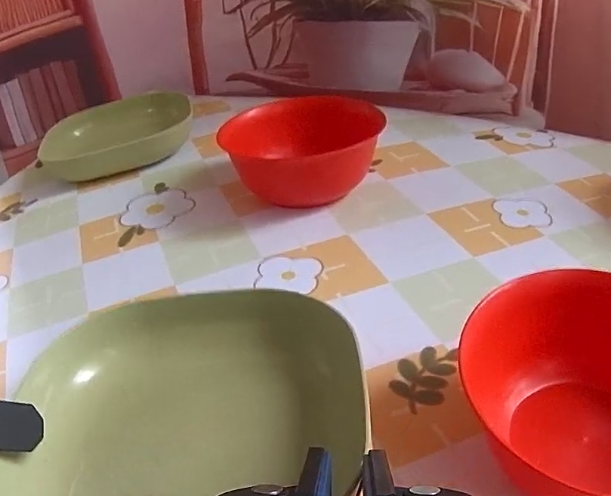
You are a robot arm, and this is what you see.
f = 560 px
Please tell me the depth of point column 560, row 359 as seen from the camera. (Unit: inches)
9.1 inches.
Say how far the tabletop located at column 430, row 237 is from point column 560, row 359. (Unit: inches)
5.2 inches.
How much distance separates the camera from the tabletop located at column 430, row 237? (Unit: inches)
13.6 inches.
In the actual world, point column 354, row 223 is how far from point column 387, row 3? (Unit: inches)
13.3 inches.
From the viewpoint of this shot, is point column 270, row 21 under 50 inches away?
Yes.
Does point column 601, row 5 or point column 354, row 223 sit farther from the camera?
Point column 601, row 5.
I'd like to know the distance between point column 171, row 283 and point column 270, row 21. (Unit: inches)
16.1 inches.
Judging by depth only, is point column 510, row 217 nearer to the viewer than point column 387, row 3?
Yes.
